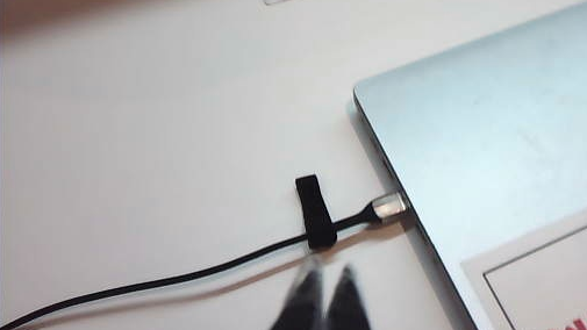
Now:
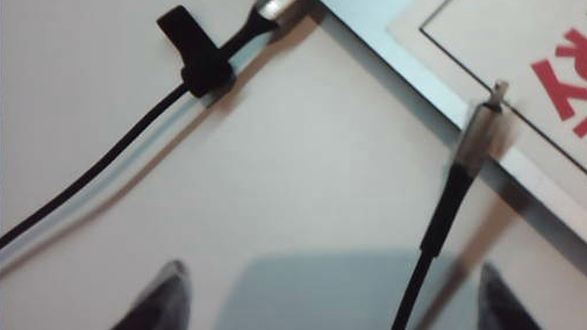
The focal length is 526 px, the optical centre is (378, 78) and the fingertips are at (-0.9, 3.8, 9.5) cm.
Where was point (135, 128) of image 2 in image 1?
[257, 252]
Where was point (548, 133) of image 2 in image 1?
out of view
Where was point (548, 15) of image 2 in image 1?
[566, 303]
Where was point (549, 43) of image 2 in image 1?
[562, 322]
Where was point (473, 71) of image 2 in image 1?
[510, 319]
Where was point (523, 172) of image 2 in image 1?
out of view
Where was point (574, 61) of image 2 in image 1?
out of view
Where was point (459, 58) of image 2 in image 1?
[503, 306]
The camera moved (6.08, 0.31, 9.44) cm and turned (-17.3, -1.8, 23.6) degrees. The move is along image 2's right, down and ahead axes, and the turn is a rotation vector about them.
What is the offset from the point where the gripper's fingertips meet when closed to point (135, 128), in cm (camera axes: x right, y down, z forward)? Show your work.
Match in image 1: (257, 252)
Lens distortion: small
Without the rotation = (257, 252) rotated by (17.3, 1.8, -23.6) degrees = (324, 119)
Parallax in x = 324 − 135 = 189 px
Pixels from centre = 324 − 378 = -54 px
Depth = (focal length × move right − pixels from centre × move ahead) ÷ parallax = (526 × 6.08 − (-54) × 9.44) ÷ 189 = (3198.08 − (-509.76)) ÷ 189 = 3707.84 ÷ 189 = 19.6 cm
Right of the camera = (x − centre x) × depth ÷ focal length = (135 − 378) × 19.6 ÷ 526 = -9.1 cm
Down from the camera = (y − centre y) × depth ÷ focal length = (128 − 78) × 19.6 ÷ 526 = 1.9 cm
Offset = (right, down, depth) − fingertips = (-9.1, 1.9, 19.6) − (-0.9, 3.8, 9.5) = (-8.2, -1.9, 10.1) cm
Between the fingers? no
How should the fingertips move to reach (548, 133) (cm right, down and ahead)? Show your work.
Match in image 1: out of view, so can't triangulate
Depth ≈ 14.0 cm
Right of the camera = (x − centre x) × depth ÷ focal length = (548 − 378) × 14.0 ÷ 526 = 4.5 cm
Down from the camera = (y − centre y) × depth ÷ focal length = (133 − 78) × 14.0 ÷ 526 = 1.5 cm
Offset = (right, down, depth) − fingertips = (4.5, 1.5, 14.0) − (-0.9, 3.8, 9.5) = (5.4, -2.3, 4.5) cm
Between the fingers? no
